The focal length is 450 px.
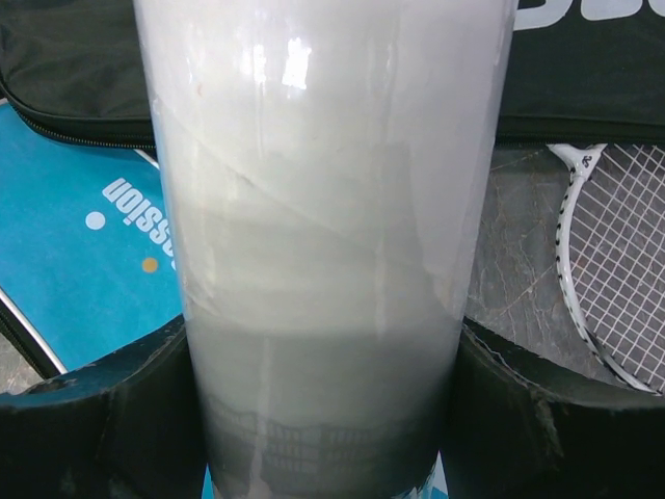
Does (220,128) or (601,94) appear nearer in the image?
(220,128)

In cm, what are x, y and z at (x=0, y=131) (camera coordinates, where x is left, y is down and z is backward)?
(19.1, -6.8, -25.5)

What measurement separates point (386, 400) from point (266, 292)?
0.104 feet

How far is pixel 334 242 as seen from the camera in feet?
0.226

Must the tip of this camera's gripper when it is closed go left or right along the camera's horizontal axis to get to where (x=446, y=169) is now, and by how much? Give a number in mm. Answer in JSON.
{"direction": "right", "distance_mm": 20}

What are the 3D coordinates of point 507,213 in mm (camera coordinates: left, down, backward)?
(-119, -24, -305)

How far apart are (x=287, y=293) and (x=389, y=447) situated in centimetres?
4.2

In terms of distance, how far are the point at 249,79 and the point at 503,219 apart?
0.275m

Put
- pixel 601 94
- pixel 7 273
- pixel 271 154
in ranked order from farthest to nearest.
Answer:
pixel 601 94
pixel 7 273
pixel 271 154

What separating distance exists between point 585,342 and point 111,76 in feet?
1.087

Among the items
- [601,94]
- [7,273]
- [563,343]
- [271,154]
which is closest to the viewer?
[271,154]

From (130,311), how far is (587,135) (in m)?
0.291

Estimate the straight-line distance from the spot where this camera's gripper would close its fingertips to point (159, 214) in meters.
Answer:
0.154

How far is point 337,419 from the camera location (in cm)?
8.3

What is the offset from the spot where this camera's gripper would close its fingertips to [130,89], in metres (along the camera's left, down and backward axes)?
(0.110, -0.107, -0.100)

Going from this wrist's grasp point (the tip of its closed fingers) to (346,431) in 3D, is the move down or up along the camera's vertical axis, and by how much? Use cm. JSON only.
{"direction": "down", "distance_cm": 1.7}

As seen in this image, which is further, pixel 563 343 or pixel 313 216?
pixel 563 343

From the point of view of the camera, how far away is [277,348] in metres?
0.077

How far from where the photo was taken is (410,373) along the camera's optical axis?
85 millimetres

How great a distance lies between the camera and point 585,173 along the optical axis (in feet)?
0.932

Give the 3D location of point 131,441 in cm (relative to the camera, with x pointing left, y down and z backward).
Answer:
(3.3, 3.2, -7.3)

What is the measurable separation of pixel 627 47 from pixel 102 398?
0.333m

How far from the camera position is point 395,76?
6.0 centimetres

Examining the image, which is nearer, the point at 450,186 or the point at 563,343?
the point at 450,186

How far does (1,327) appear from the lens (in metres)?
0.265

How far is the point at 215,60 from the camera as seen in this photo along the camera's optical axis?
61mm

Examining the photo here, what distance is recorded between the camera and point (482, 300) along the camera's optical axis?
0.980 ft
